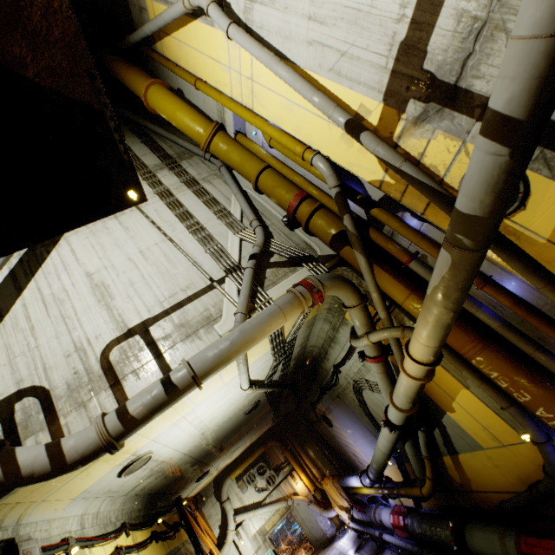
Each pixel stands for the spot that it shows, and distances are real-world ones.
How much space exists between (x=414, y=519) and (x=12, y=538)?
1088cm

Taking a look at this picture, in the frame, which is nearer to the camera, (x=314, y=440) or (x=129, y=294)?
(x=129, y=294)

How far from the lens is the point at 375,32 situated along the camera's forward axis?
4.04 meters

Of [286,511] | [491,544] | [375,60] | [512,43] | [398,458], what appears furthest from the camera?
[286,511]

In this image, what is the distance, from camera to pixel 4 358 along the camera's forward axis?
5.34 metres

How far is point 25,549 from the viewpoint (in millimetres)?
4512

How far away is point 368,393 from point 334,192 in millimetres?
7341

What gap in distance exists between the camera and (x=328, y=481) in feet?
54.7

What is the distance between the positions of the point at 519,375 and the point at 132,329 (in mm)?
7311

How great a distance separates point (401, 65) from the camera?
13.1ft

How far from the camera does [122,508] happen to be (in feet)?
27.5

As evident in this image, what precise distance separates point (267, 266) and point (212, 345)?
260cm

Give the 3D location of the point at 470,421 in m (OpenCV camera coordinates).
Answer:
(4.51, 3.37, 6.48)

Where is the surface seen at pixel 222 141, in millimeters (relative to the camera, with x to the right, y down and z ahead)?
(-1634, -4027, 8234)

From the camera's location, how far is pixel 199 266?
6.73 meters

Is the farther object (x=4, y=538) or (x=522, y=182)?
(x=4, y=538)

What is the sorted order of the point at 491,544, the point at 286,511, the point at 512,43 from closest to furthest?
the point at 512,43
the point at 491,544
the point at 286,511

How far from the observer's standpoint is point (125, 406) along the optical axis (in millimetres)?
4441

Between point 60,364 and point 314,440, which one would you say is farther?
point 314,440

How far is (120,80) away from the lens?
30.8ft

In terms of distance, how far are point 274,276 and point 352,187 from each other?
270 cm

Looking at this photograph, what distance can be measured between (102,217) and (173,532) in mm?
13656

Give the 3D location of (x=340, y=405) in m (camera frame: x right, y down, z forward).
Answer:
(2.82, 5.73, 12.43)
